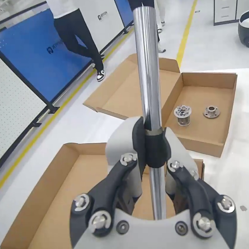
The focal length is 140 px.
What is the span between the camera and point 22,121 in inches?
71.29

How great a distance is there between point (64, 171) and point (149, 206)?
0.31 m

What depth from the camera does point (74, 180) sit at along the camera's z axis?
1.559 feet

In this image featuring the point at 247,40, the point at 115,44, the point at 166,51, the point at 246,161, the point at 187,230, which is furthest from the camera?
the point at 115,44

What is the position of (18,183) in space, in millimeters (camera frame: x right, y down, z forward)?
(-1098, 610, 1552)

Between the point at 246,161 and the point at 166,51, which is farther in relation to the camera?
the point at 166,51

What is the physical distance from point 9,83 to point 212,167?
6.852 feet

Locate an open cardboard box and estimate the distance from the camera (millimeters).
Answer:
(47, 209), 450 millimeters

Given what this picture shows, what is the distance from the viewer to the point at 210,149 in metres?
0.34

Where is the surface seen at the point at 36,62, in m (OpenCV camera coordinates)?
(-1.102, -0.778, 1.933)

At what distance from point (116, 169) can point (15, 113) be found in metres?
2.08

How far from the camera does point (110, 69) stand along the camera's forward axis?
8.007ft

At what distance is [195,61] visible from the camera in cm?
180.1

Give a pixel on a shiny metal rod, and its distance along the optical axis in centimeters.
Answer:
(146, 61), 10.8 centimeters

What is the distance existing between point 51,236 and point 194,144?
47.1 centimetres

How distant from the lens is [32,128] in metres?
2.06

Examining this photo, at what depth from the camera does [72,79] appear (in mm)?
2374

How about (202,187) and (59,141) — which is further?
(59,141)

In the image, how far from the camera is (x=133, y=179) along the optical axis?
0.302ft
